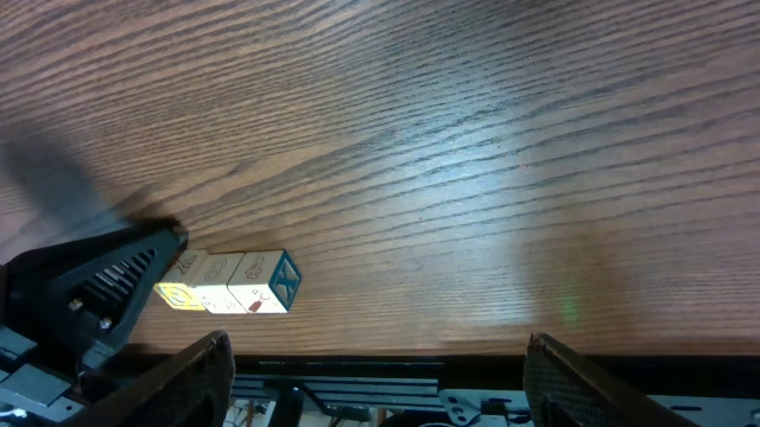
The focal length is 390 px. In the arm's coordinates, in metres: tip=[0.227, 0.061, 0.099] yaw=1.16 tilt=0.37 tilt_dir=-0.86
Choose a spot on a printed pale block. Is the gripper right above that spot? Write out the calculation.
Printed pale block: pixel (170, 288)
Spot straight below the gripper: (418, 124)
Gap right in the picture ≈ -0.155 m
Gap up in the picture ≈ -0.124 m
Picture right, in the arm's axes = (cos(yaw), sin(yaw)) = (cos(1.16), sin(1.16)) = (0.399, 0.917)
Picture up, in the arm's axes = (-sin(yaw), cos(yaw)) = (-0.917, 0.399)
Move = gap right * picture right + gap up * picture up = -0.155 * (0.399, 0.917) + (-0.124) * (-0.917, 0.399) = (0.052, -0.192) m
Goal = tip + move = (0.227, 0.061) + (0.052, -0.192) = (0.279, -0.131) m
Distance to move = sqrt(0.052^2 + (-0.192)^2) = 0.199 m
Lined up (within 0.02 m)? 0.199 >= 0.02, so no
